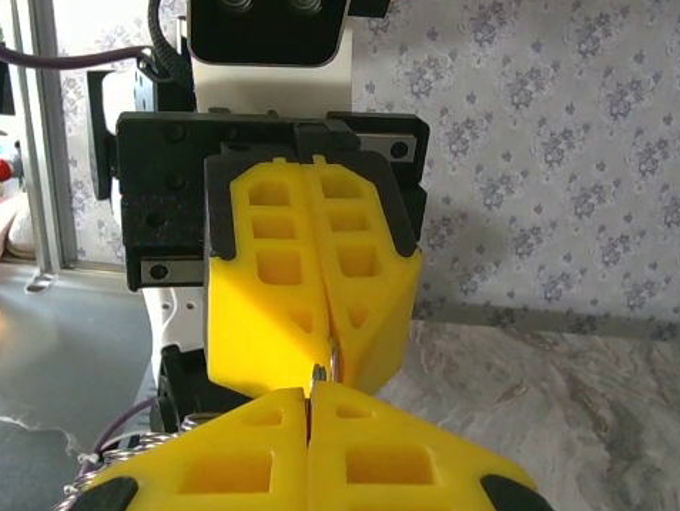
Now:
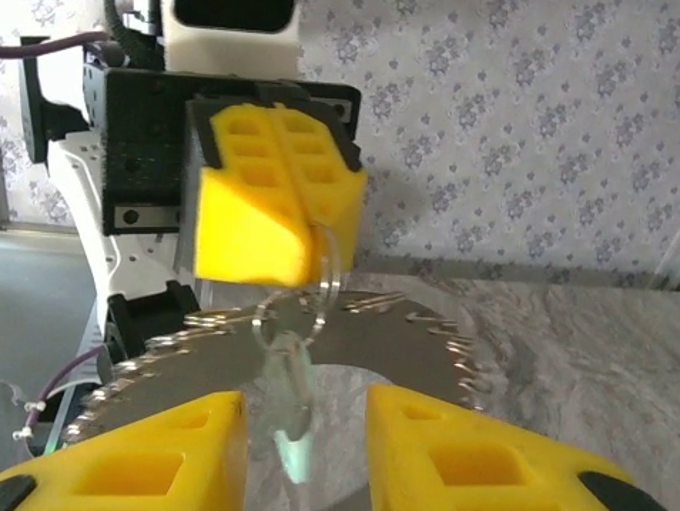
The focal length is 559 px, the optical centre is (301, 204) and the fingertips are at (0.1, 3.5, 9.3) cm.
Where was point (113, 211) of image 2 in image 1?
[139, 266]
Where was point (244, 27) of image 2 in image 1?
[280, 62]
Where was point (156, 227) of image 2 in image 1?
[191, 282]
